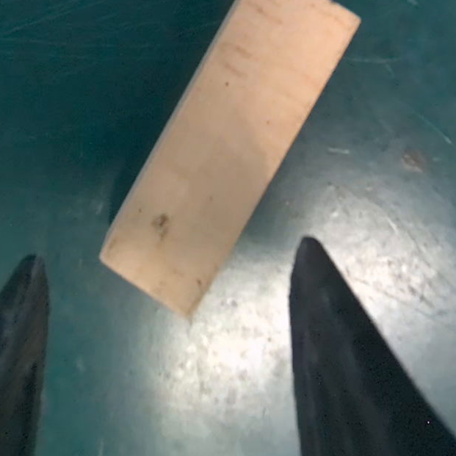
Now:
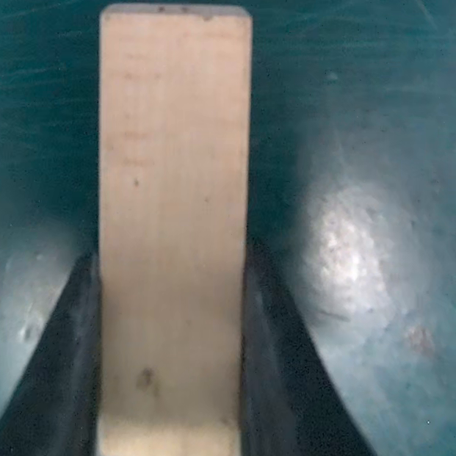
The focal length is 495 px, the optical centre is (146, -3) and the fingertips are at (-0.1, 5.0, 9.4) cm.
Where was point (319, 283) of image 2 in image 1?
[323, 124]
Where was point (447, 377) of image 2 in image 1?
[440, 185]
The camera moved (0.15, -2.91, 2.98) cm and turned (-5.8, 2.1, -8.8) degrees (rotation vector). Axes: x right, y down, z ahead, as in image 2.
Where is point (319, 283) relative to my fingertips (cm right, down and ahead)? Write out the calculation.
Match in image 1: (323, 124)
Lens distortion: small
Without the rotation = (323, 124) rotated by (5.8, -2.1, 8.8) degrees = (282, 94)
Parallax in y = 94 - 283 = -189 px
Pixels from centre = 94 - (-3) = 97 px
Depth = (focal length * move down - pixels from centre * move ahead) / parallax = (495 * (-2.91) - 97 * 2.98) / (-189) = (-1440.45 - 289.06) / (-189) = -1729.51 / (-189) = 9.2 cm
Right of the camera ≈ 3.2 cm
Down from the camera ≈ 5.0 cm
From the fingertips = (right, down, depth) - fingertips = (3.2, 5.0, 9.2) - (-0.1, 5.0, 9.4) = (3.3, 0.0, -0.2) cm
Would the fingertips close on that exact spot? maybe
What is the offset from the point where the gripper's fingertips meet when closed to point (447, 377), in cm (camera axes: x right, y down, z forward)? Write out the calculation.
Match in image 1: (440, 185)
Lens distortion: small
Without the rotation = (440, 185) rotated by (5.8, -2.1, 8.8) degrees = (380, 165)
Parallax in y = 165 - 377 = -212 px
Pixels from centre = 165 - (-3) = 168 px
Depth = (focal length * move down - pixels from centre * move ahead) / parallax = (495 * (-2.91) - 168 * 2.98) / (-212) = (-1440.45 - 500.64) / (-212) = -1941.09 / (-212) = 9.2 cm
Right of the camera ≈ 5.6 cm
Down from the camera ≈ 6.6 cm
From the fingertips = (right, down, depth) - fingertips = (5.6, 6.6, 9.2) - (-0.1, 5.0, 9.4) = (5.7, 1.6, -0.2) cm
Would the fingertips close on that exact spot? no
